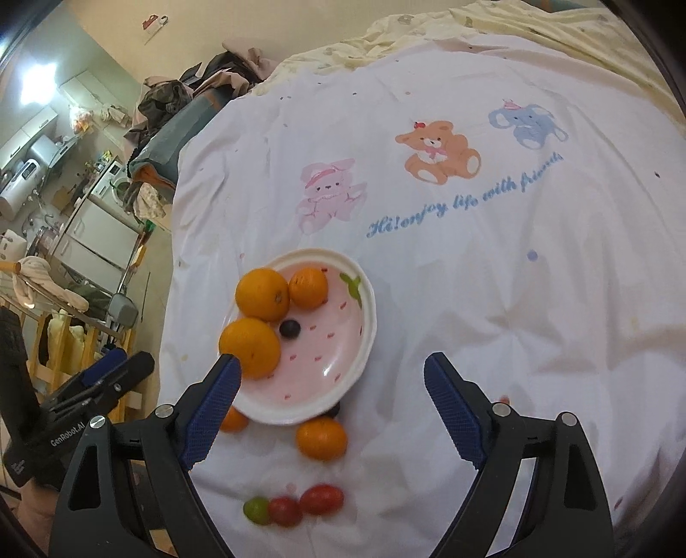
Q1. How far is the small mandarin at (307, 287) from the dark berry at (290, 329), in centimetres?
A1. 4.9 centimeters

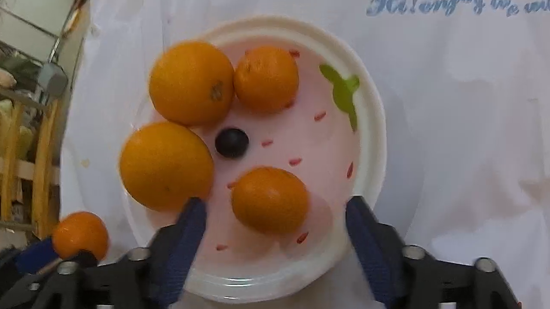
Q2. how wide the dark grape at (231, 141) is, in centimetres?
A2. 2.4 centimeters

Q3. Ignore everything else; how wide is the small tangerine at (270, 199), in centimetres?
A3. 4.4 centimeters

